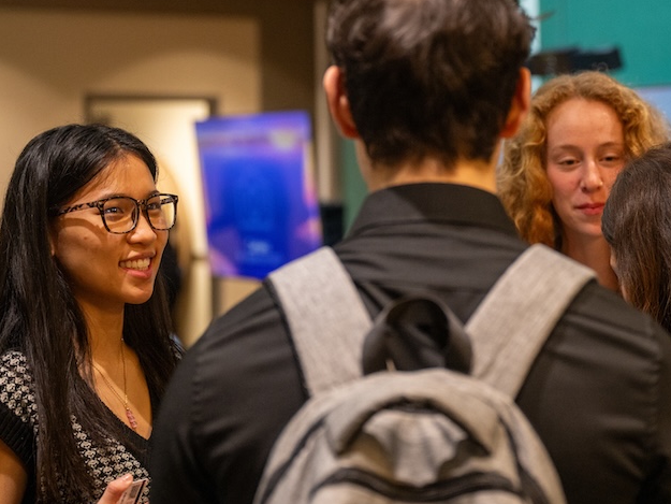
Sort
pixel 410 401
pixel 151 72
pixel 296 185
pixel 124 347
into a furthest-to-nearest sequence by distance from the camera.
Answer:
pixel 151 72 > pixel 296 185 > pixel 124 347 > pixel 410 401

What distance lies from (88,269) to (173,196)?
21cm

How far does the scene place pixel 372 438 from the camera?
0.92 meters

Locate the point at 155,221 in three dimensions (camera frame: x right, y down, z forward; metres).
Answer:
(-0.30, -0.05, 2.07)

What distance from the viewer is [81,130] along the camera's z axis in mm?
2058

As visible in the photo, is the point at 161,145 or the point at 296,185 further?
the point at 161,145

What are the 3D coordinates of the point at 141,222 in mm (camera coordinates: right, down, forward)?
(-313, -47, 2035)

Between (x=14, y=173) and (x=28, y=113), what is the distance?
8085 mm

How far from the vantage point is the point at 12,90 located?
976 cm

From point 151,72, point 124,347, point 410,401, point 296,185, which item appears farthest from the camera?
point 151,72

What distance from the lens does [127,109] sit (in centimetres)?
1036

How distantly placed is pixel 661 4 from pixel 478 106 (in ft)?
14.2

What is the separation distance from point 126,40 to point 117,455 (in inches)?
341

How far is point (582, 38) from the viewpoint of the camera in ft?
18.0

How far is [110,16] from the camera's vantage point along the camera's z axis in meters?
10.1

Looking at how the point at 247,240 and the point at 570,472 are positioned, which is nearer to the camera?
the point at 570,472

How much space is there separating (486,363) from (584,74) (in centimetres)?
175

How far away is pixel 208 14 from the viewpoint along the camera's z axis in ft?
34.4

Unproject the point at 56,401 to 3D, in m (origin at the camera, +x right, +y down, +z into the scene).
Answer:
(-0.40, 0.22, 1.84)

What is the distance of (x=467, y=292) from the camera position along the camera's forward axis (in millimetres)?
1013

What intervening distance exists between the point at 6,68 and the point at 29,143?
799cm

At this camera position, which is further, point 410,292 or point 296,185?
point 296,185

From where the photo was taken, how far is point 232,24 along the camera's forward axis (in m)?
10.6
